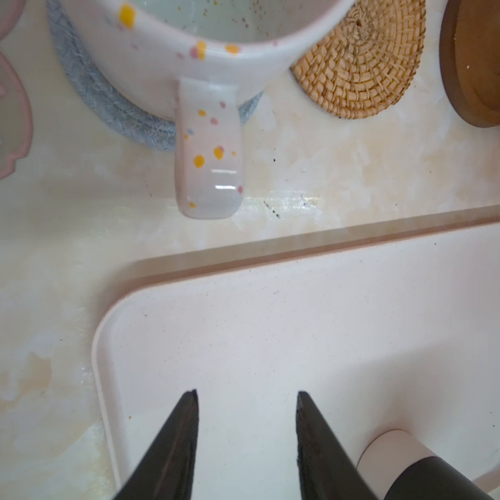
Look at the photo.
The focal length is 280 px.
Q: How far is the white cup at (211, 52) beyond where the jaws currently end, along the gripper axis?
A: 1.1 centimeters
Q: I need to line up with the white cup at (211, 52). How far sideways?
A: left by 0.8 centimeters
Q: Looking through the gripper camera, what's the vertical distance between the gripper's aim line and the white cup at (211, 52)?
A: down by 9.6 centimeters
B: up by 9.6 centimeters
A: B
